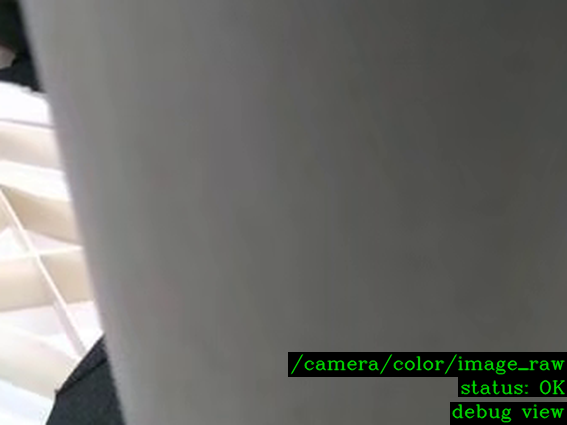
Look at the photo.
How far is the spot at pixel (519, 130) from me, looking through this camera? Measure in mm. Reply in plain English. Its depth is about 45 mm.
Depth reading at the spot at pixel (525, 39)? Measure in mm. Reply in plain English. I'd say 43 mm.
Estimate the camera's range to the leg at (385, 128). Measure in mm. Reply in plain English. Depth: 46 mm.
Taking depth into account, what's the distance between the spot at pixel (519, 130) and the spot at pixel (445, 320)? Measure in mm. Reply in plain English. Roughly 16 mm.
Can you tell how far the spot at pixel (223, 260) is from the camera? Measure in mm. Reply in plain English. 53 mm from the camera.
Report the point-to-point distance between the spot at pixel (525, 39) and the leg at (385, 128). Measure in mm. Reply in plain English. Best guess: 10 mm.
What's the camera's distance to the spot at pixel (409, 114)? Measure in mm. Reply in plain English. Somewhere near 45 mm.
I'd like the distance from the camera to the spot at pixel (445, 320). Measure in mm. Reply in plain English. I'd estimate 52 mm.
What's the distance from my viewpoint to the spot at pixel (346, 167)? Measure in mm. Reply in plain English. Roughly 47 mm.
